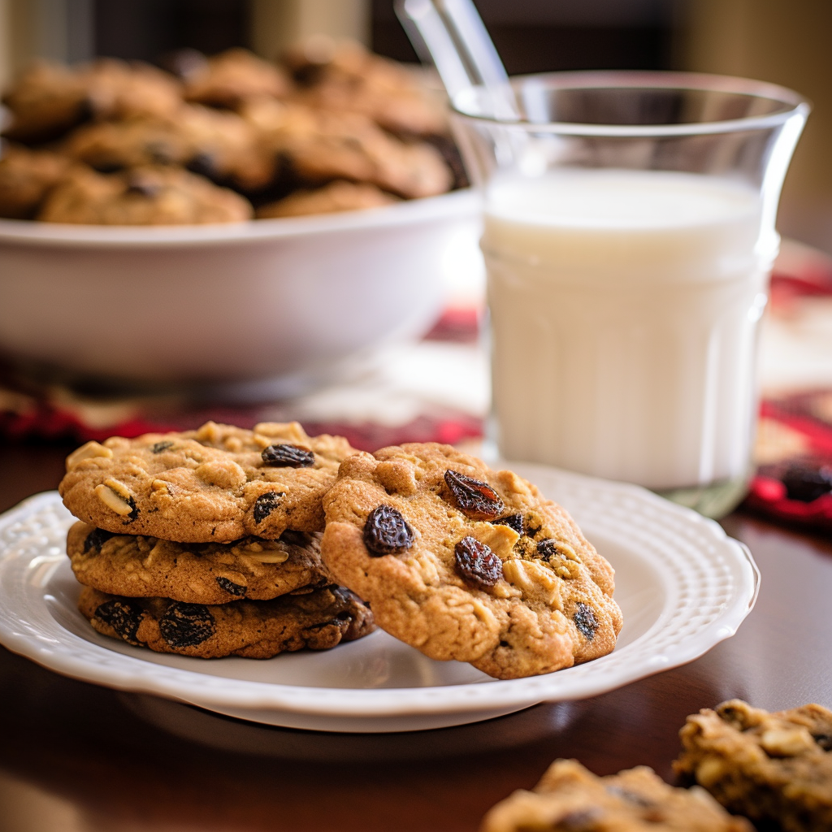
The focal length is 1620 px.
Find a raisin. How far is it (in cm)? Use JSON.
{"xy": [186, 625], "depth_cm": 33.2}
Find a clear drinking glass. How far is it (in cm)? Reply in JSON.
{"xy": [630, 269], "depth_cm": 41.7}
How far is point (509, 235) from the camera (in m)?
0.434
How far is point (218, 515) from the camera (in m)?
0.328
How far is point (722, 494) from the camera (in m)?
0.444
